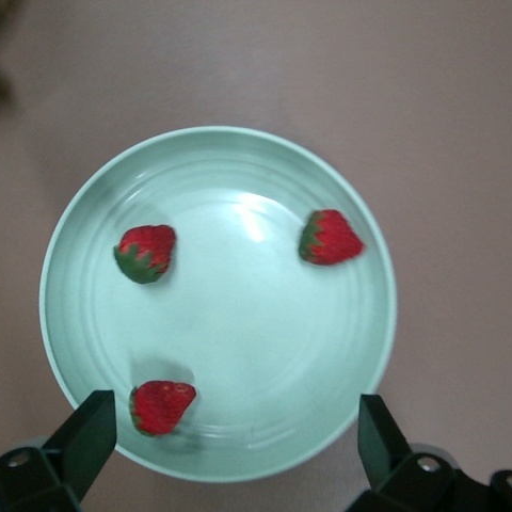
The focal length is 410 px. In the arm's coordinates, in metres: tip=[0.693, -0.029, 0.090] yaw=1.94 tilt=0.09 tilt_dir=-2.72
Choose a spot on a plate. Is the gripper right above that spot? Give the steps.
Plate: pixel (280, 338)
Where the gripper would land: (247, 362)
Offset right in the picture: about 0.020 m
Offset up in the picture: about 0.015 m
Picture right, in the arm's axes = (cos(yaw), sin(yaw)) = (cos(1.94), sin(1.94)) = (-0.361, 0.933)
Picture up, in the arm's axes = (-sin(yaw), cos(yaw)) = (-0.933, -0.361)
Move = offset right * picture right + offset up * picture up = 0.020 * (-0.361, 0.933) + 0.015 * (-0.933, -0.361) = (-0.021, 0.013) m
New position = tip + move = (0.693, -0.029) + (-0.021, 0.013) = (0.672, -0.016) m
Length of the move = sqrt((-0.021)^2 + 0.013^2) = 0.025 m
Lined up (within 0.02 m)? 0.025 >= 0.02, so no
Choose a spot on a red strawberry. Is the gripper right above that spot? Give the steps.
Red strawberry: pixel (330, 242)
Where the gripper would land: (247, 362)
Offset right in the picture: about 0.047 m
Offset up in the picture: about 0.072 m
Picture right, in the arm's axes = (cos(yaw), sin(yaw)) = (cos(1.94), sin(1.94)) = (-0.361, 0.933)
Picture up, in the arm's axes = (-sin(yaw), cos(yaw)) = (-0.933, -0.361)
Move = offset right * picture right + offset up * picture up = 0.047 * (-0.361, 0.933) + 0.072 * (-0.933, -0.361) = (-0.084, 0.018) m
New position = tip + move = (0.693, -0.029) + (-0.084, 0.018) = (0.609, -0.011) m
Length of the move = sqrt((-0.084)^2 + 0.018^2) = 0.086 m
Lined up (within 0.02 m)? 0.086 >= 0.02, so no
